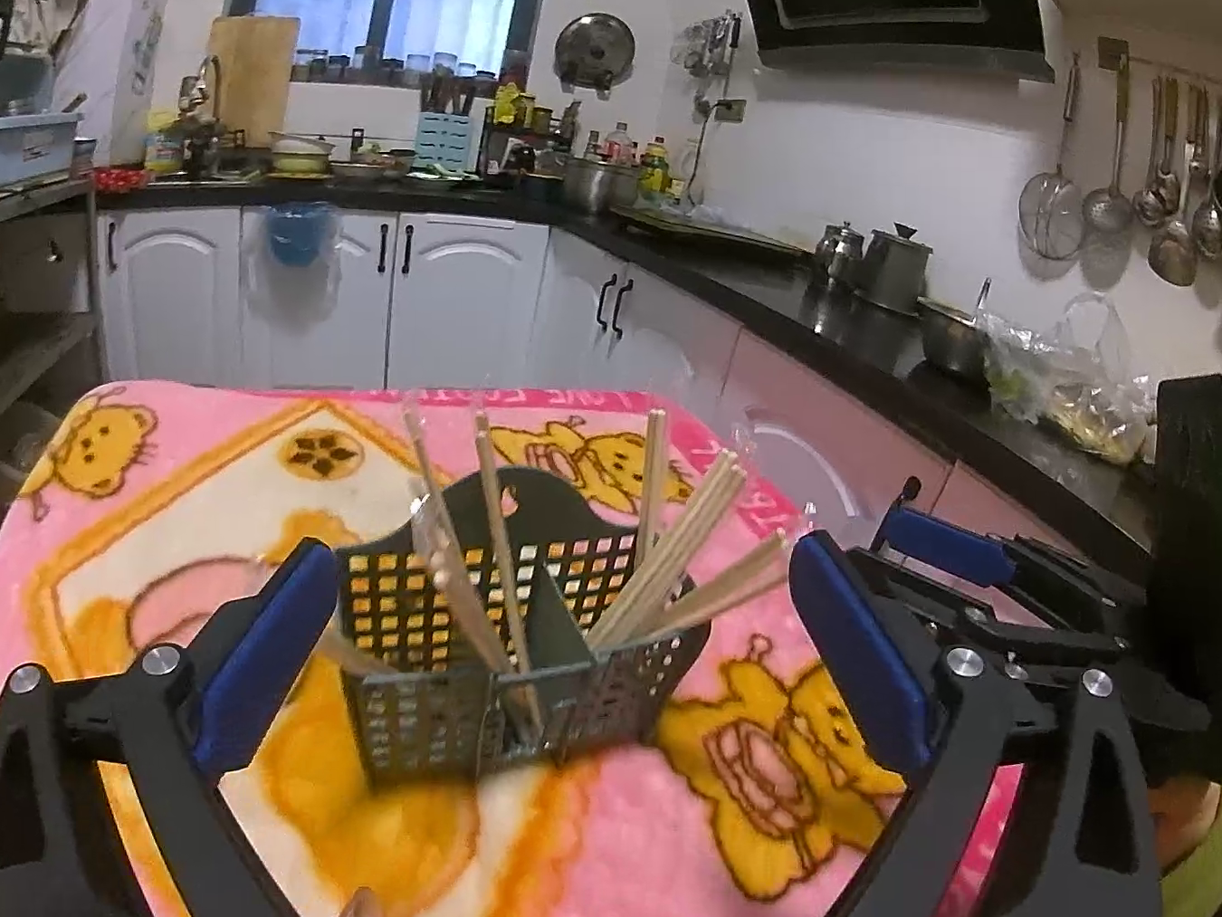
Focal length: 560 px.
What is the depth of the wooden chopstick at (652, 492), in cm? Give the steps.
Real size ≈ 8.4 cm
Opposite edges: (646, 559), (660, 409)
Size in the image = √((660 − 646)² + (559 − 409)²) = 151 px
Depth = focal length × real size ÷ size in the image = 560 × 8.4 ÷ 151 = 31.2 cm
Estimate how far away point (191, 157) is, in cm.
117.8
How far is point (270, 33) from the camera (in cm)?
138.5
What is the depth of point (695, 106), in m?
1.715
